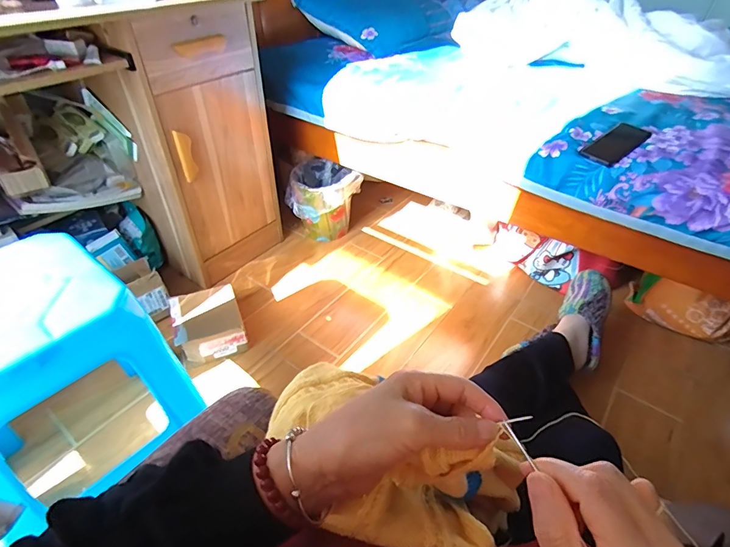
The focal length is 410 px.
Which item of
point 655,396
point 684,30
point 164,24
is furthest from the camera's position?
point 684,30

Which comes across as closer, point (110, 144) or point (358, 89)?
point (110, 144)

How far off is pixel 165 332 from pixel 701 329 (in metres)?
1.506

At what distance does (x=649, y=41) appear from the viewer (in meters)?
1.262

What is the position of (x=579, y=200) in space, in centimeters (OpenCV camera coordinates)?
(49.2, -16.8, 93.7)

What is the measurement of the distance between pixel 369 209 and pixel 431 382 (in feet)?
4.648

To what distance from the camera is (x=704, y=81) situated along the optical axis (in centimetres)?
109.9

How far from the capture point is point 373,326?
118.7cm

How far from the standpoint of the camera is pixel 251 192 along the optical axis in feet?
4.352

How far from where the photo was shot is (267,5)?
61.40 inches

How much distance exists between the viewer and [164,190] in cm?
114.5

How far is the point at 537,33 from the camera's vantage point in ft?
4.563

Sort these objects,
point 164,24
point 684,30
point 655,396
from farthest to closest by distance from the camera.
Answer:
point 684,30
point 655,396
point 164,24

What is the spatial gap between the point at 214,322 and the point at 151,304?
0.231m

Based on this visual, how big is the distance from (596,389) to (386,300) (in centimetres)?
60.3

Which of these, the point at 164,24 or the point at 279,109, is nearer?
the point at 164,24

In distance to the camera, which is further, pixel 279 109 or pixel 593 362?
pixel 279 109

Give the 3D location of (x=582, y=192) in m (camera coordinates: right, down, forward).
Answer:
(0.491, -0.184, 0.926)

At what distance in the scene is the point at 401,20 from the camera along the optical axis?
5.348ft

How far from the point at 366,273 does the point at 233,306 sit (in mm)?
452

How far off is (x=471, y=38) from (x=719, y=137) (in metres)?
0.846

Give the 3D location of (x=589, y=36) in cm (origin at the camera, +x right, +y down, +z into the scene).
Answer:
(73.9, -78.1, 134.7)

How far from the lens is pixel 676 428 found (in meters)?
0.952
